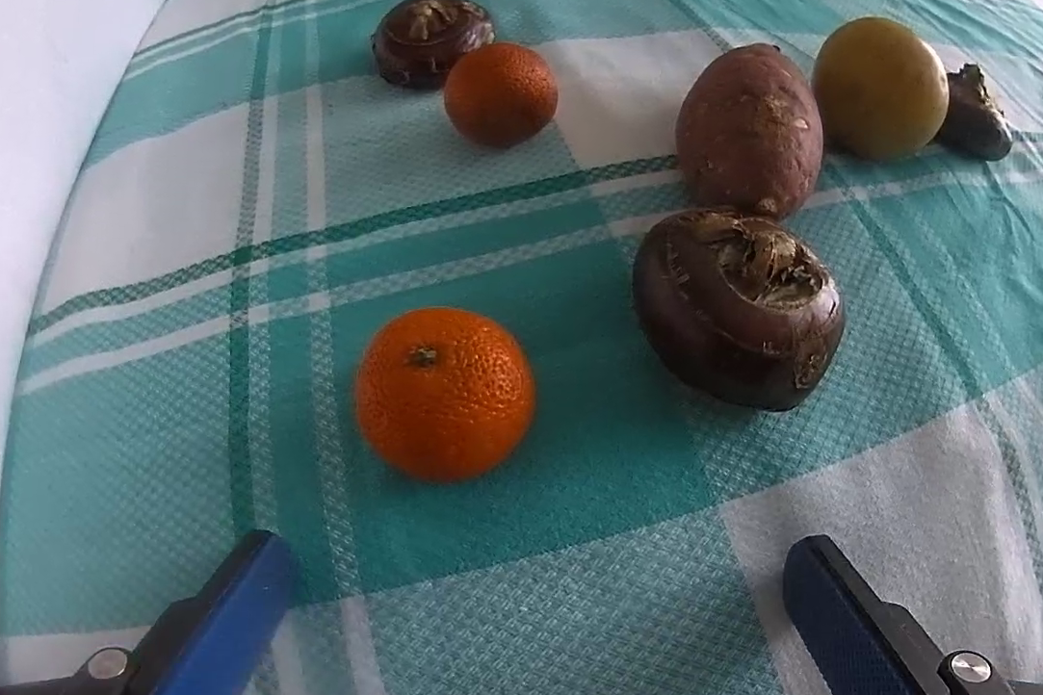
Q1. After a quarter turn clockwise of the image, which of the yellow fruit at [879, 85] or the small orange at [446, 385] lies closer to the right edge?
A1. The yellow fruit.

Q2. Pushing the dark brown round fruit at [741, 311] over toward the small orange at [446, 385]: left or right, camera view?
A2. Left.

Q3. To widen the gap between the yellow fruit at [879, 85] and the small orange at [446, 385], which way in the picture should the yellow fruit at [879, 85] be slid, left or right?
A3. Right.

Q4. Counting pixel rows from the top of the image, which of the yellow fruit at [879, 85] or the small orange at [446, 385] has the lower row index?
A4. The yellow fruit.

